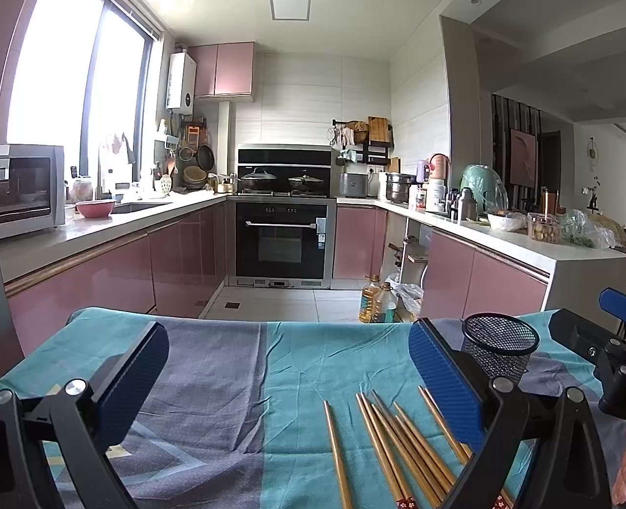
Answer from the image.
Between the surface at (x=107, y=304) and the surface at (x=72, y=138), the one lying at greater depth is the surface at (x=72, y=138).
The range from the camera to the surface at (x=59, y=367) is 24 centimetres.
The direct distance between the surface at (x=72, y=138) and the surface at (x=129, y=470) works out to 173 centimetres.
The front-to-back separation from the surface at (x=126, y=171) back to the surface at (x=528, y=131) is 101 centimetres.
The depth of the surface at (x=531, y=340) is 23 centimetres.
